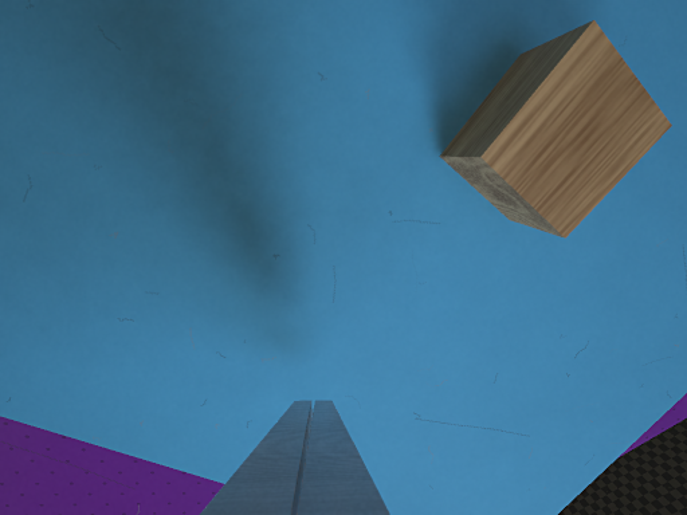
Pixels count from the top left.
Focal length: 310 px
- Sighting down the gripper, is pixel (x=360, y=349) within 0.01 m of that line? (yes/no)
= no
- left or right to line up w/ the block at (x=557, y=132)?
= right
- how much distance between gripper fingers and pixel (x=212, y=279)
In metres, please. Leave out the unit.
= 0.059
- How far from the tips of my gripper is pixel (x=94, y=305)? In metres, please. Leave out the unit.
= 0.087
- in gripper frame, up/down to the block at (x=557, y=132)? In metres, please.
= up by 0.087
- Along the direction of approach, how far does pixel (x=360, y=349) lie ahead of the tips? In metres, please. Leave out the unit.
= 0.025
